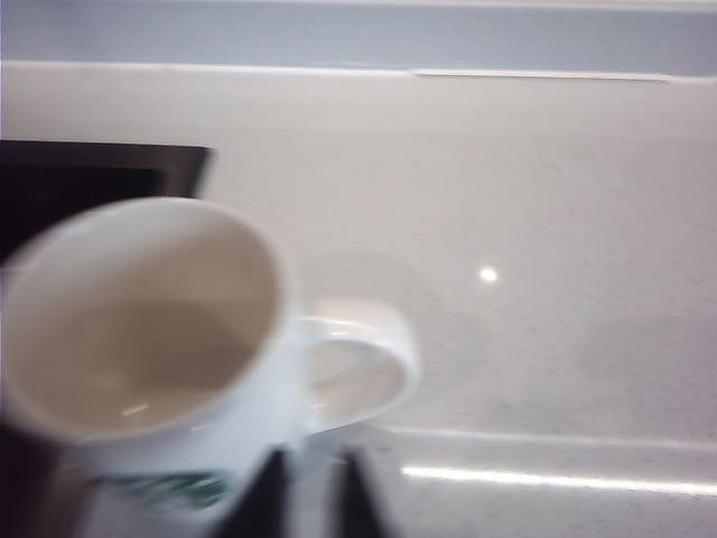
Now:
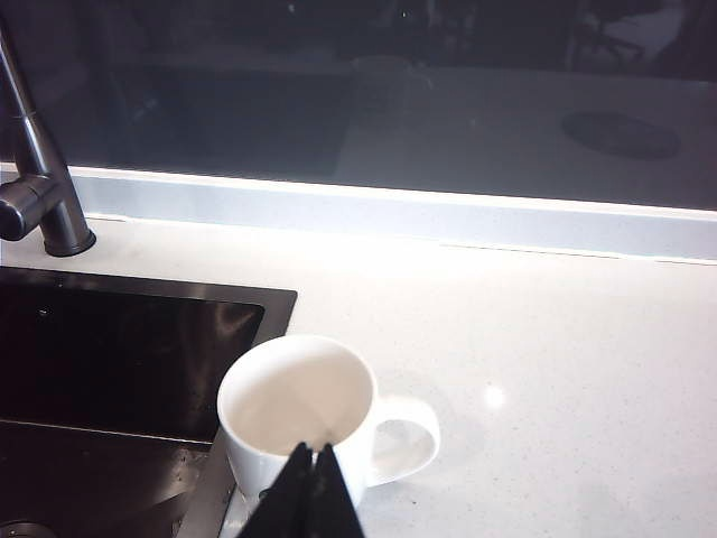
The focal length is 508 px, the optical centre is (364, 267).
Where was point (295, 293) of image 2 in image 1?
[203, 150]
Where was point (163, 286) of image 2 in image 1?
[12, 151]
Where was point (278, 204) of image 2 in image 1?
[179, 23]
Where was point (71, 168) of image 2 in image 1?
out of view
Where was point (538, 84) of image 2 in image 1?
out of view
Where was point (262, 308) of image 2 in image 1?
[155, 174]
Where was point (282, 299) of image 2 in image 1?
[184, 160]
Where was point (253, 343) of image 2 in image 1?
hidden
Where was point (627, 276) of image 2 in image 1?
[677, 104]
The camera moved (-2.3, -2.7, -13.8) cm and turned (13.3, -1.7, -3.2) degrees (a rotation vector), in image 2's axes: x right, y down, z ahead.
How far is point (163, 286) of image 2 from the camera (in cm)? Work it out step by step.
Match in image 1: (12, 151)
Lens distortion: small
With the camera's turn undone = (12, 151) rotated by (-13.3, 1.7, 3.2) degrees = (47, 254)
Parallax in x = 47 - 163 = -116 px
Pixels from centre = 47 - 364 = -317 px
Depth = (focal length * move right - pixels from centre * move ahead) / parallax = (508 * (-2.3) - (-317) * (-13.8)) / (-116) = (-1168.4 - 4374.6) / (-116) = -5543 / (-116) = 47.8 cm
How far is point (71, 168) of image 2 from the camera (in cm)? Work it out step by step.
Match in image 1: out of view, so can't triangulate
Estimated depth ≈ 56.5 cm
